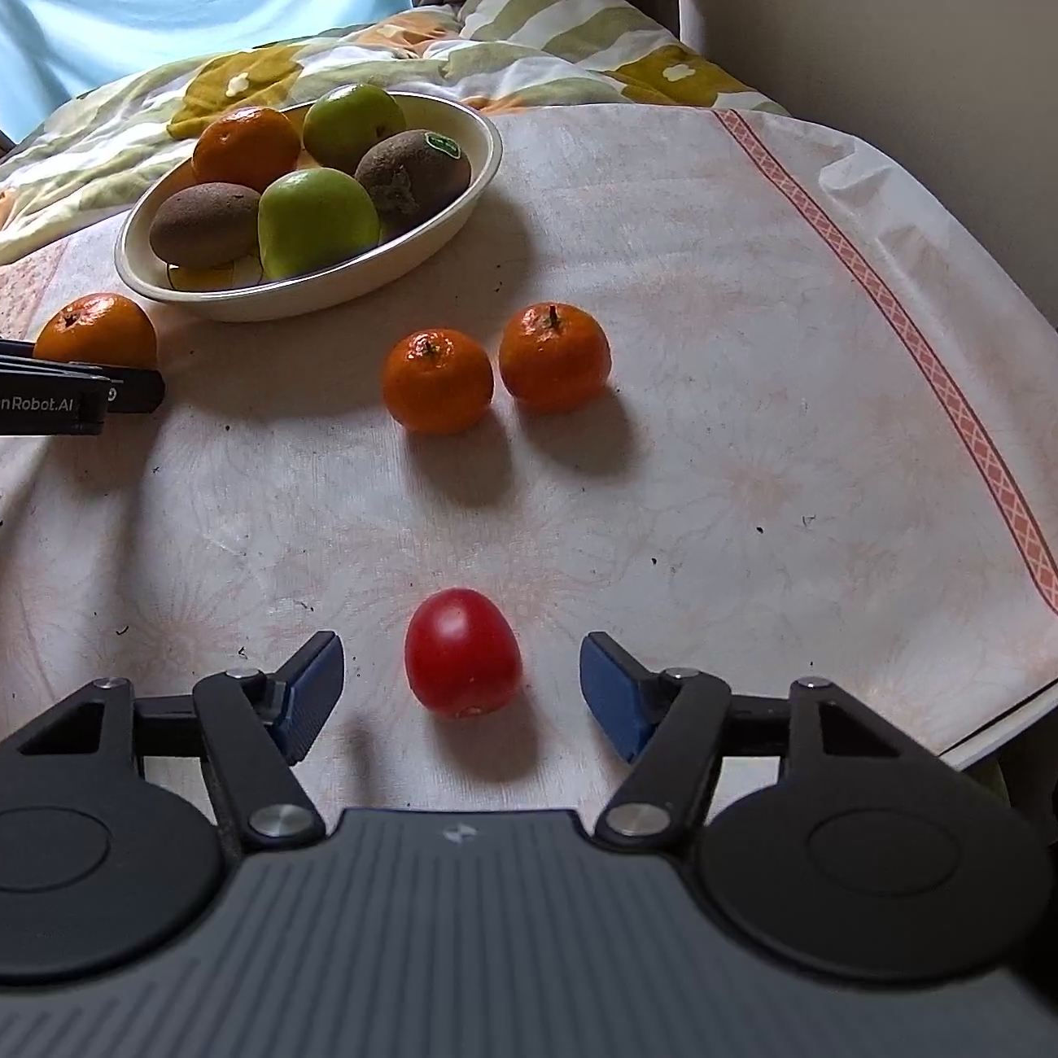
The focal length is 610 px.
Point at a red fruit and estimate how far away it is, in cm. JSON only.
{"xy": [459, 648], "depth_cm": 15.0}
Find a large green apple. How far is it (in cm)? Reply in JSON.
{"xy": [319, 218], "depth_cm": 21.4}
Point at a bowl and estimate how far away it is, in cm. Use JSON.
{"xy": [347, 281], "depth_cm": 22.3}
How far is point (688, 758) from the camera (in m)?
0.07
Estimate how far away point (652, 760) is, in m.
0.07
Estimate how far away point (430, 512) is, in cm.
19.8
